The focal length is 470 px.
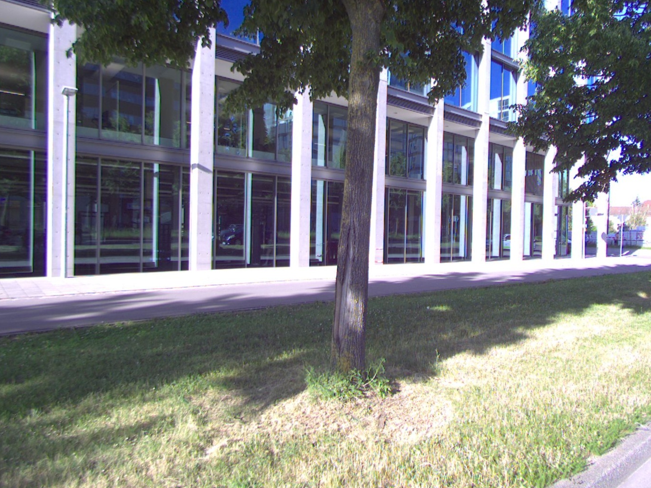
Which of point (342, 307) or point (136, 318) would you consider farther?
point (342, 307)

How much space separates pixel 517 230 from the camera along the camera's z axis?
25.9 metres

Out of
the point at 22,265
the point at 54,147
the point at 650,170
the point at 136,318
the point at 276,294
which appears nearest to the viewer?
the point at 136,318

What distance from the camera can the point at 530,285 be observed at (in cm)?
1290

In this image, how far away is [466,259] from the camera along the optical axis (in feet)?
77.1

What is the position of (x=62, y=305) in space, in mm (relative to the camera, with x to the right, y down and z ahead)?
(-4633, 1037, 8572)

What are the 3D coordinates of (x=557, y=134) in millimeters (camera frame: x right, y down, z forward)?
(5816, -2635, 11372)

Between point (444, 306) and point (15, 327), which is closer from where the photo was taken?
point (15, 327)

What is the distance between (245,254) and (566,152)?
441 inches

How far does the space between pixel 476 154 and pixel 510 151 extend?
8.71m

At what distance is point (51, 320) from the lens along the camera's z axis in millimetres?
7337

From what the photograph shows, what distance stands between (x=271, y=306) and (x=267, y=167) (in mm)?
9782

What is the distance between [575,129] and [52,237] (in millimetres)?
13722

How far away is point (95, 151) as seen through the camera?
14332mm

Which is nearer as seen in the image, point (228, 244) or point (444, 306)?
point (444, 306)

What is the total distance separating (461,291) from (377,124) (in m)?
7.82

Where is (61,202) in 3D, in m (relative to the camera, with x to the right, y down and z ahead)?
(-6.70, -1.01, 12.27)

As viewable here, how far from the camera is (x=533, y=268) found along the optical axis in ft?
64.5

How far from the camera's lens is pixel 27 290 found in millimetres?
10013

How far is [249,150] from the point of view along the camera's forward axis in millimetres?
19548

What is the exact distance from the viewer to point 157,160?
51.2ft

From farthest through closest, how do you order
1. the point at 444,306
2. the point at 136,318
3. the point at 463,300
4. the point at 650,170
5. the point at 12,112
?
the point at 12,112 → the point at 650,170 → the point at 463,300 → the point at 444,306 → the point at 136,318

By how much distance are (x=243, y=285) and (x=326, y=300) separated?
255 cm
